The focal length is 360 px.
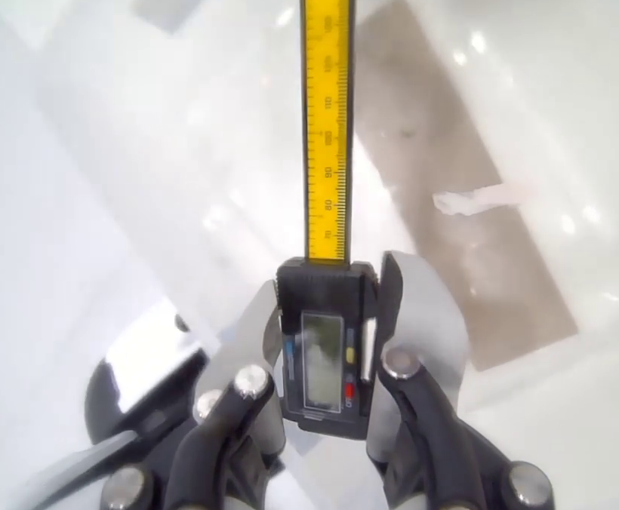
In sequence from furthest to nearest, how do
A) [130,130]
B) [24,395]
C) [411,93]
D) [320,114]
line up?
[24,395] → [130,130] → [411,93] → [320,114]

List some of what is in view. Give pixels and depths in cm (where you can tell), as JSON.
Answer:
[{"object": "digital caliper", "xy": [321, 359], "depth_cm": 12.2}, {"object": "yellow scale", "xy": [324, 57], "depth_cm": 10.7}, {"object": "clear plastic bin", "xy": [614, 374]}]

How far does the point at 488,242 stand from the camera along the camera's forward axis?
0.20 meters

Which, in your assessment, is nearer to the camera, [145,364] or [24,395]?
[145,364]

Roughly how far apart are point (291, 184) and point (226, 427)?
0.19 m

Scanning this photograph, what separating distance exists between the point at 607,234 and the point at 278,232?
19.3cm

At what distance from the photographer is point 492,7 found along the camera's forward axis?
19.1cm

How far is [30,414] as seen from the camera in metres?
0.38

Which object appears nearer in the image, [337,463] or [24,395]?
[337,463]

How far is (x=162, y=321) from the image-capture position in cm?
29.6

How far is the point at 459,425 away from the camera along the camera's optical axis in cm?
7.1

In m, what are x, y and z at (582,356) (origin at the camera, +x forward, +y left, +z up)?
(0.191, -0.158, -0.058)

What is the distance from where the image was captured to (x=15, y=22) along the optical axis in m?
0.30

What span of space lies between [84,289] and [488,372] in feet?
1.07

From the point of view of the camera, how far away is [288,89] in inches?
9.25

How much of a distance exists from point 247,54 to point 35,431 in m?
0.43

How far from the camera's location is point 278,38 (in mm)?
233

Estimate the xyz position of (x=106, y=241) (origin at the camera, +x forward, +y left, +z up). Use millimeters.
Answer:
(304, 164, 10)
